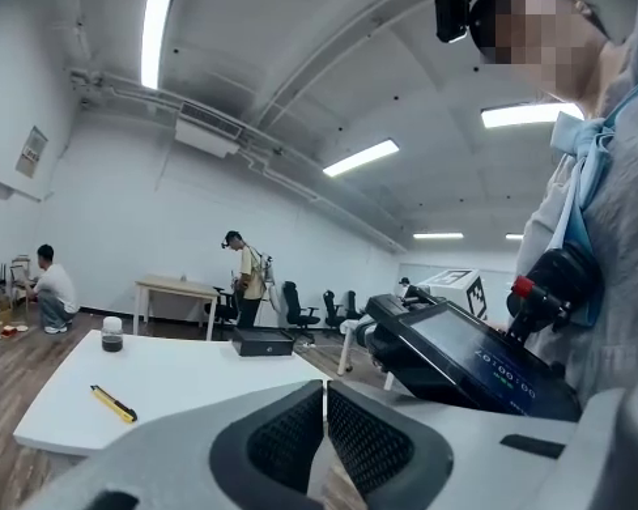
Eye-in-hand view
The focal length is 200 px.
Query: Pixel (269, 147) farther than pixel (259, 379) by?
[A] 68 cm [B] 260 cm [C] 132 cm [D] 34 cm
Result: B
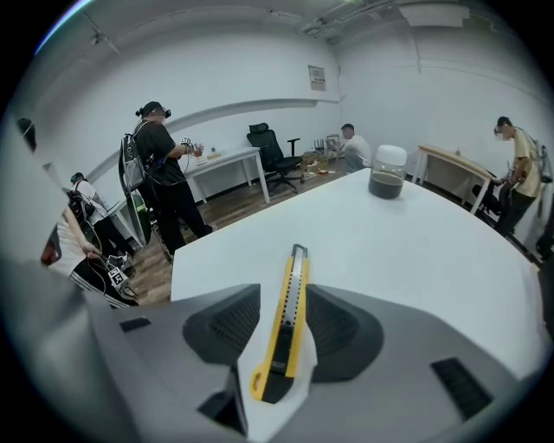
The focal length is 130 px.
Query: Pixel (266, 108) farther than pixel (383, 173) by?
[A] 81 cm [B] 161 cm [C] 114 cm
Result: B
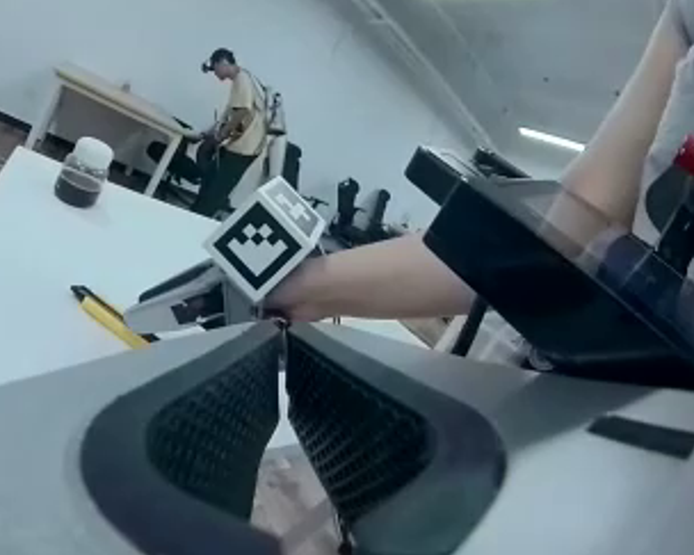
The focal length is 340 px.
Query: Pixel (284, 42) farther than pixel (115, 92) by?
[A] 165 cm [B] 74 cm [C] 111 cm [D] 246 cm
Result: C
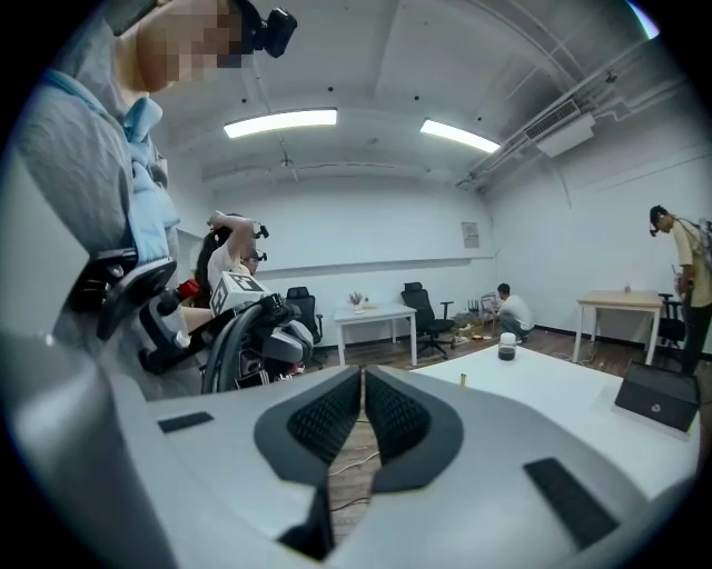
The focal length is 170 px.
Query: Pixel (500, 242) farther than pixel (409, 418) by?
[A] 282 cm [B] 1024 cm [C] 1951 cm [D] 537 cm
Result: A
